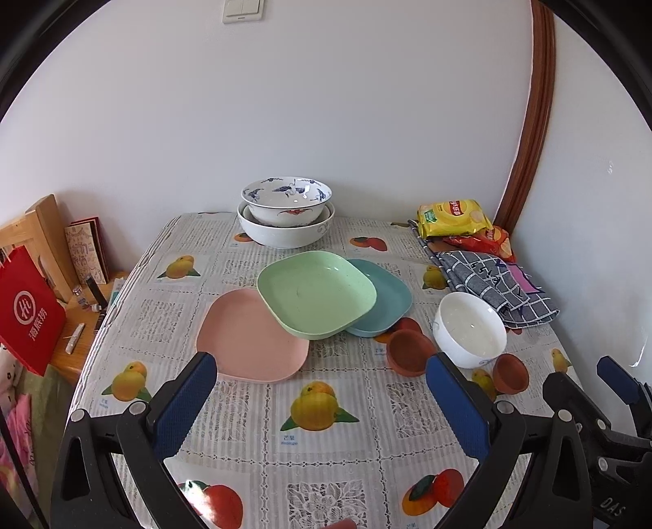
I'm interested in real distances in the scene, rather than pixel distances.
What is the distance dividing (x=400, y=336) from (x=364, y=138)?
1.495 feet

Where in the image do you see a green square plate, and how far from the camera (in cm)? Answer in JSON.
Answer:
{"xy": [316, 295], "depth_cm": 35.6}

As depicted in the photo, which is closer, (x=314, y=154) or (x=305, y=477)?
(x=305, y=477)

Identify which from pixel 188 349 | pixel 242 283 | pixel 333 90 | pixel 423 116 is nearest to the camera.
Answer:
pixel 188 349

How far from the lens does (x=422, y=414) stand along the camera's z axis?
0.858 feet

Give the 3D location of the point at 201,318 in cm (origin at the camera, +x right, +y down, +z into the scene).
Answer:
(-17.9, 5.2, 33.9)

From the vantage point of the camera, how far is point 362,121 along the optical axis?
486mm

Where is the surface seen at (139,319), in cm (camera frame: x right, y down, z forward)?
(-28.8, 5.7, 31.5)

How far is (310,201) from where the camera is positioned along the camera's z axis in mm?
532

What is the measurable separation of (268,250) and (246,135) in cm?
28.1

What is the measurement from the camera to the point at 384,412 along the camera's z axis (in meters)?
0.266

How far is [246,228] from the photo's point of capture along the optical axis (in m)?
0.440

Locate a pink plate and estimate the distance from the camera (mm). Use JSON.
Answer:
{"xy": [249, 346], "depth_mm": 309}

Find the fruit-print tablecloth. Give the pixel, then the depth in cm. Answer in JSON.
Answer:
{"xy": [326, 468], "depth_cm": 20.9}

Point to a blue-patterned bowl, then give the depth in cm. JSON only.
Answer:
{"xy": [285, 200], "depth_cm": 54.6}

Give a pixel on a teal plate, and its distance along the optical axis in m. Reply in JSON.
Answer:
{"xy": [387, 301], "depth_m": 0.397}

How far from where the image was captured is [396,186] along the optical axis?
59.5 cm

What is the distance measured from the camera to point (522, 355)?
333 millimetres

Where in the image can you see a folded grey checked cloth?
[495, 285]

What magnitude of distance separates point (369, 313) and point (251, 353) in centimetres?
18.2

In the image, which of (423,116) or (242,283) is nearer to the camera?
(242,283)

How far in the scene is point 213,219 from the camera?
0.555 metres

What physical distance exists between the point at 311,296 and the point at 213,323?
0.471 ft
